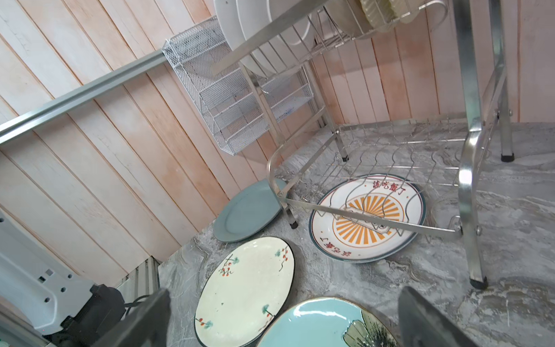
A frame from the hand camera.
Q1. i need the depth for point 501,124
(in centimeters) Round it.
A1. 36 cm

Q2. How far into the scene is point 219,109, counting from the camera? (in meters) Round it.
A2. 0.69 m

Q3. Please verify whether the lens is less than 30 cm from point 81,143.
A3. nope

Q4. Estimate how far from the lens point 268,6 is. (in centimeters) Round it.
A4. 34 cm

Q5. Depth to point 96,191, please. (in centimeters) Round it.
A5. 64 cm

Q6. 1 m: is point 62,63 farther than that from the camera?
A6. nope

